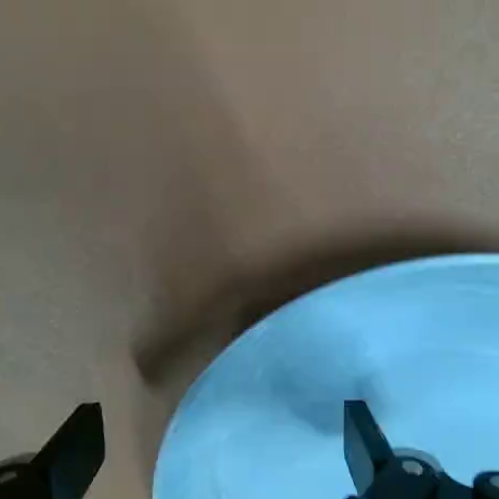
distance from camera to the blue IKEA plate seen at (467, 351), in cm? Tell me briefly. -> Looks like 13.5 cm.
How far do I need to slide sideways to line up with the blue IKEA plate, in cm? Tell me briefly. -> From here, 7.9 cm right.
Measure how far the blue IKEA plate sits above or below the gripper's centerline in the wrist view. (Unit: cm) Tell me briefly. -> Around 2.8 cm up, I think.
